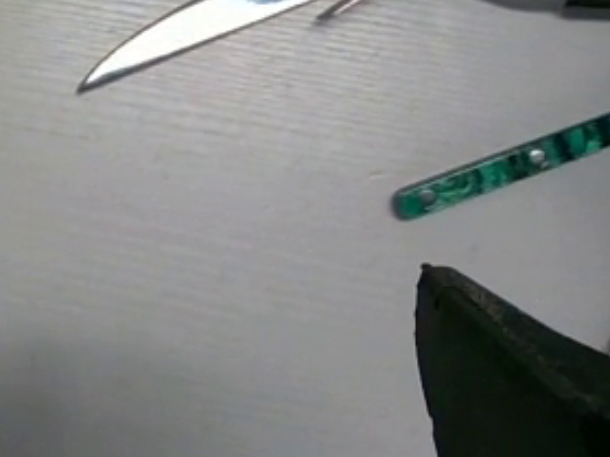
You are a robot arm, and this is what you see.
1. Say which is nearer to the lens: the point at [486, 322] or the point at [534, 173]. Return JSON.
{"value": "point at [486, 322]"}
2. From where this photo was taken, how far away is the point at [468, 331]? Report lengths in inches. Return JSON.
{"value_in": 4.8}
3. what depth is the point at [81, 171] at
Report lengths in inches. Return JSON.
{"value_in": 12.2}
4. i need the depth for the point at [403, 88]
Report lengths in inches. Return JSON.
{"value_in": 13.2}
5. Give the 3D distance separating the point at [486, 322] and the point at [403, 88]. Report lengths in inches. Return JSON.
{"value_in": 9.0}
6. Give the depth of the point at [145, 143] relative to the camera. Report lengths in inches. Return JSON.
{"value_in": 12.3}
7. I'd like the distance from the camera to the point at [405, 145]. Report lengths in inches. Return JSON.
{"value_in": 13.2}
